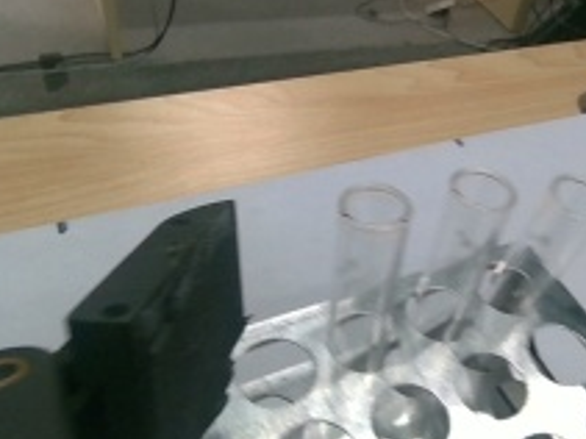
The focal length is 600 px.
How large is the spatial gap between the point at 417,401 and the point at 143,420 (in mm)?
86

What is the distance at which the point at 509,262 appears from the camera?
164 mm

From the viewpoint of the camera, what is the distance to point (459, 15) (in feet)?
6.10

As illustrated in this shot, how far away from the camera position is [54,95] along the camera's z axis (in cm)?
144.4

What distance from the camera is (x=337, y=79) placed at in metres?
0.39

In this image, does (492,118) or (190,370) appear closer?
(190,370)

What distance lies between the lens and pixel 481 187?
0.13 m

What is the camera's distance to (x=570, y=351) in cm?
15.0

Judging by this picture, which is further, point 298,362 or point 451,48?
point 451,48

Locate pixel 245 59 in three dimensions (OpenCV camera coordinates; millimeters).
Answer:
(-114, -410, 1591)

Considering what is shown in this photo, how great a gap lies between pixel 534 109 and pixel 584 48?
0.11m

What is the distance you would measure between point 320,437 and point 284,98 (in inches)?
10.66

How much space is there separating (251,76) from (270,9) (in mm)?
345

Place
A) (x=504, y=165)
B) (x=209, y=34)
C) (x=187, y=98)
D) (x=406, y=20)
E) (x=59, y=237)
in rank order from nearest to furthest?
(x=59, y=237), (x=504, y=165), (x=187, y=98), (x=209, y=34), (x=406, y=20)

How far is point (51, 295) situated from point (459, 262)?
0.17 metres

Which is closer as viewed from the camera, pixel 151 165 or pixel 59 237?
pixel 59 237

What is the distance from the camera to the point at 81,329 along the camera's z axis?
0.07 m

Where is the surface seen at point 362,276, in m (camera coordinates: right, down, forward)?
(0.016, 0.013, 0.133)

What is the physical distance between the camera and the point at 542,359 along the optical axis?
148 millimetres

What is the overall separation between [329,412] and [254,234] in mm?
141

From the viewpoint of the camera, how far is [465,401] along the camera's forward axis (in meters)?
0.14

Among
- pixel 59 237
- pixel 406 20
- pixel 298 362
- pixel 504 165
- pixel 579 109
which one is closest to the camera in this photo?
pixel 298 362

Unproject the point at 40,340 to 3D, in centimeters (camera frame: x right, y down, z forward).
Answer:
(-8.9, 4.3, 23.0)
